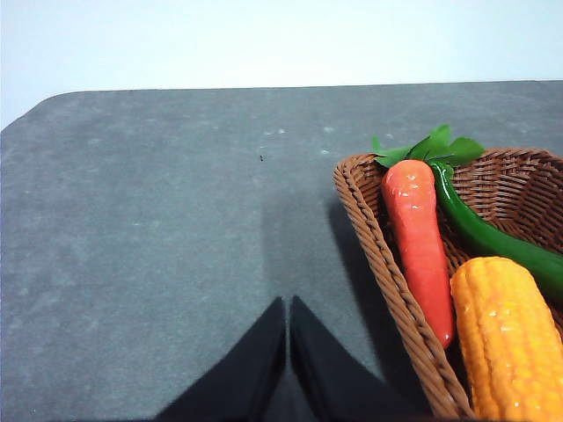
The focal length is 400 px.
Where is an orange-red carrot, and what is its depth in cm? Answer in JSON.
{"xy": [407, 185], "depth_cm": 29.3}
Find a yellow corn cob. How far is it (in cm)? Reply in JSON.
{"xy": [507, 331], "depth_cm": 19.4}
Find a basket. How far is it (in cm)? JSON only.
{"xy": [513, 186], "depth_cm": 34.9}
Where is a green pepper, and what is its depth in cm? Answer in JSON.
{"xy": [484, 237], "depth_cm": 29.3}
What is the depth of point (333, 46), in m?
0.695
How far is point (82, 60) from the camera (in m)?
0.664
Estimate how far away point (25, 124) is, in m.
0.564
